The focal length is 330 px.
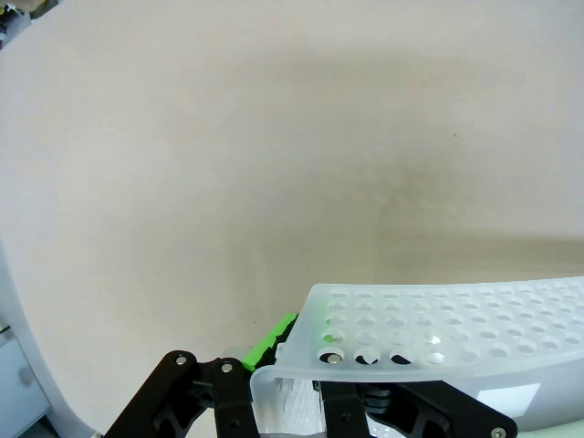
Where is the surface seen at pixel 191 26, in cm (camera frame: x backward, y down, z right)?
(-16.9, -12.0, -6.1)

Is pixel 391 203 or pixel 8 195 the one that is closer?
pixel 391 203

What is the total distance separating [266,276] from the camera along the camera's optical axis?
0.666ft

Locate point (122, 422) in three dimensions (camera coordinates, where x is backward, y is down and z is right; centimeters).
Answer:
(-7.2, 5.5, -4.7)

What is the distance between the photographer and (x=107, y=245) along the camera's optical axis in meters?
0.244

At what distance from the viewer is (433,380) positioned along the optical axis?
0.084 m

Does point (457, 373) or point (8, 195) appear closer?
point (457, 373)

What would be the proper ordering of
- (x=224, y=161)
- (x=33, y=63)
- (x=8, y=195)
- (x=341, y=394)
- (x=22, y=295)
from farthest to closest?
(x=22, y=295) → (x=8, y=195) → (x=33, y=63) → (x=224, y=161) → (x=341, y=394)

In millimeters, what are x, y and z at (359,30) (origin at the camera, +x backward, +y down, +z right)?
(-145, -97, 34)

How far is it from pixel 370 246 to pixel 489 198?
0.230 feet

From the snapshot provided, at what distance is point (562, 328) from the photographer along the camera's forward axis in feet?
0.301

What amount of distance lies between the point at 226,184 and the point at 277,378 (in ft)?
0.417

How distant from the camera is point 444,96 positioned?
0.468 ft

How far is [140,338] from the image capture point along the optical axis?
26.5 centimetres

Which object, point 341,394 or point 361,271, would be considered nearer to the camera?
point 341,394

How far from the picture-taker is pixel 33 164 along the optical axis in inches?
10.02

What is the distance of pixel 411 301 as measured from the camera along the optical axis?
0.126 metres

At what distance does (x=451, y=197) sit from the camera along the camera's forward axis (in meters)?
0.156

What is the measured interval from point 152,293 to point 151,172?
97mm

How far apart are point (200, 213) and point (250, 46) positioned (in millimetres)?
106

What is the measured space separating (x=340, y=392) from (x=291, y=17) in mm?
172

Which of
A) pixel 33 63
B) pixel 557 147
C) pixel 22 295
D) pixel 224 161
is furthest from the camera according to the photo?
pixel 22 295

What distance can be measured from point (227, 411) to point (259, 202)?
12.8cm
